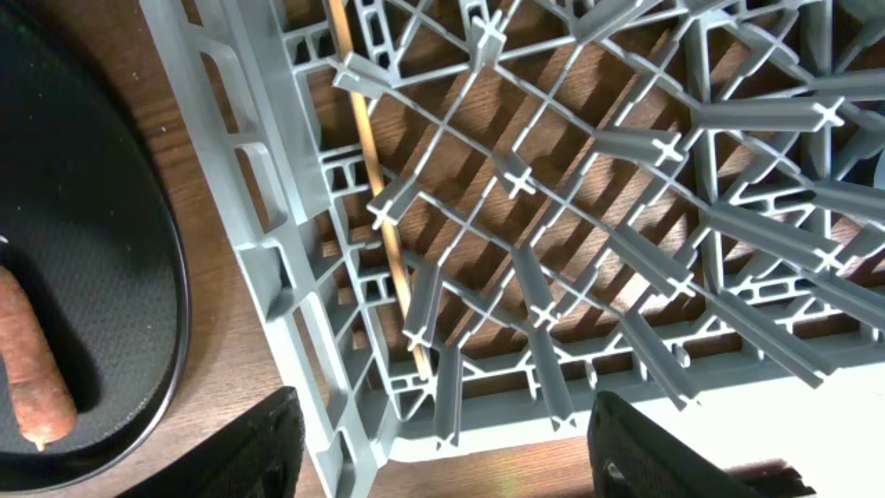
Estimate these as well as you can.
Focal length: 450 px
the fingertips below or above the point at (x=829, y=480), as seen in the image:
above
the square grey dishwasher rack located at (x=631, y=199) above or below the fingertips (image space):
above
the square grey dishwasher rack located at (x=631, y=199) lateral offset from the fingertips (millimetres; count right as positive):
109
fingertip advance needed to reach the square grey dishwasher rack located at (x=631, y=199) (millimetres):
172
